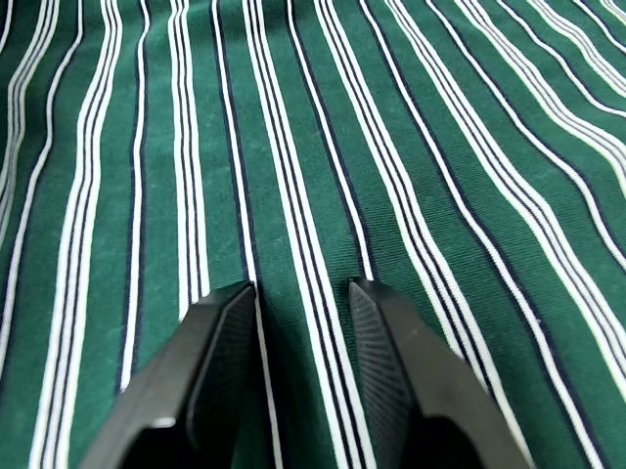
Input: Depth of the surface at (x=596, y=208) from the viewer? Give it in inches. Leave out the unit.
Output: 4.2
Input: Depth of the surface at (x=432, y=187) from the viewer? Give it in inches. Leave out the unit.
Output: 4.5
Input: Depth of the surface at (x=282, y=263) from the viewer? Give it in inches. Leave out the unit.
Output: 4.0
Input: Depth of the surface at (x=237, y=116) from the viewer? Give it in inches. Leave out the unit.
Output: 5.3
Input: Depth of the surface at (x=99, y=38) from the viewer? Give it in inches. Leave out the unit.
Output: 6.2
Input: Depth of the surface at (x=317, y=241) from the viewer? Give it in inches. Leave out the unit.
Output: 4.1
